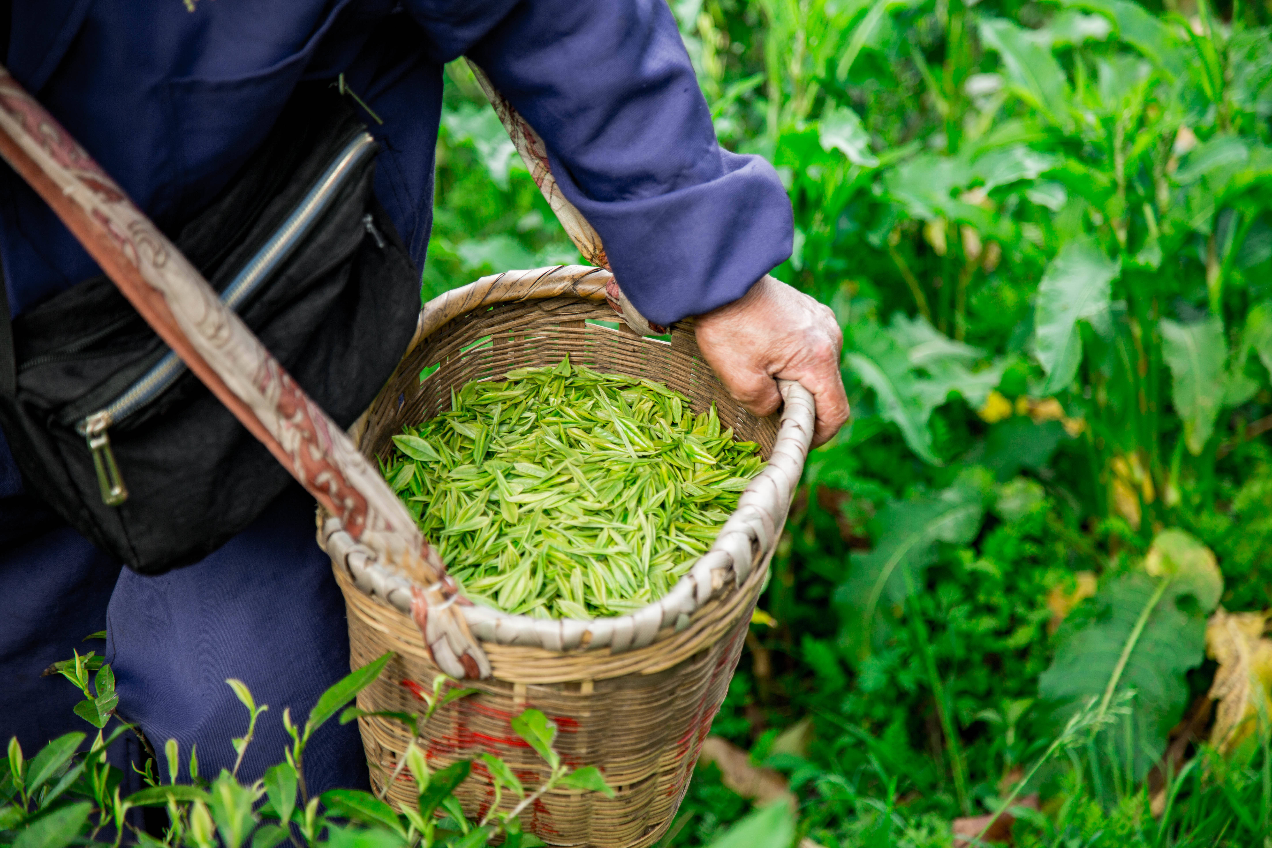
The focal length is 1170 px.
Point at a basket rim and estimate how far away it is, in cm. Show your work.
Position in the image: (692, 586)
Opposite edges: (353, 434), (776, 540)
Size in the image = √((776 - 353)² + (540 - 434)²) = 436 px
Actual size ≈ 23.6 cm
Depth = focal length × actual size / size in the image = 1170 × 23.6 / 436 = 63.3 cm
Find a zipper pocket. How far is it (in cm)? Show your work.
Position in the image: (233, 301)
Opposite edges: (93, 467), (370, 136)
Size in the image = √((370 - 93)² + (467 - 136)²) = 432 px
Actual size ≈ 22.6 cm
Depth = focal length × actual size / size in the image = 1170 × 22.6 / 432 = 61.2 cm
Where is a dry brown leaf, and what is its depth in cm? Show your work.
Position in the image: (744, 773)
Opposite edges: (702, 744), (794, 806)
Size in the image = √((794 - 702)² + (806 - 744)²) = 111 px
Actual size ≈ 10.4 cm
Depth = focal length × actual size / size in the image = 1170 × 10.4 / 111 = 109.6 cm
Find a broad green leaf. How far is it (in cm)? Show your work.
Position in the image: (1137, 645)
Opposite edges: (1107, 734), (1193, 538)
Size in the image = √((1193 - 1107)² + (734 - 538)²) = 214 px
Actual size ≈ 19.1 cm
Depth = focal length × actual size / size in the image = 1170 × 19.1 / 214 = 104.4 cm
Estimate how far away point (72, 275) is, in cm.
61.1
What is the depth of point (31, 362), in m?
0.58
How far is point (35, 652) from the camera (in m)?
0.79
